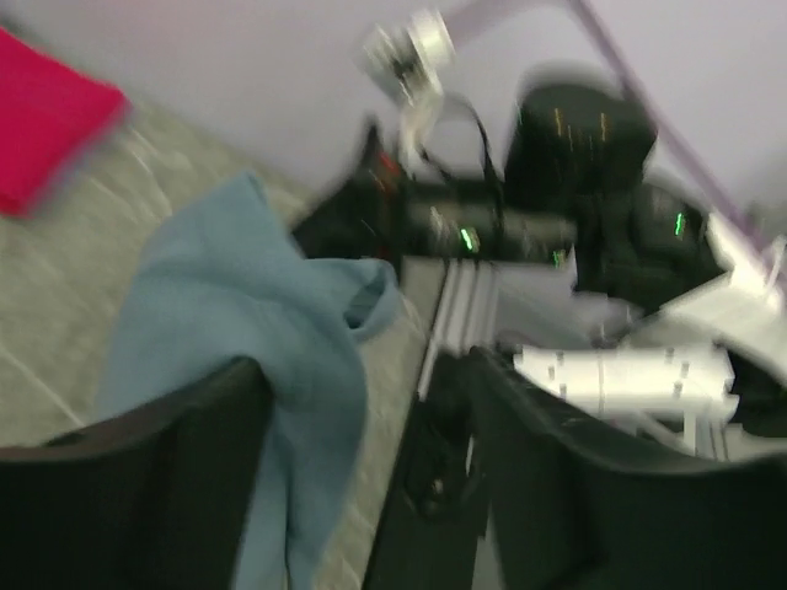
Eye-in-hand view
- how much to nudge the hand left or right for the cloth @ (225, 289)
- left 0.043 metres
- fingertips to the cloth @ (225, 289), forward component along the approach axis only?
- around 0.010 metres
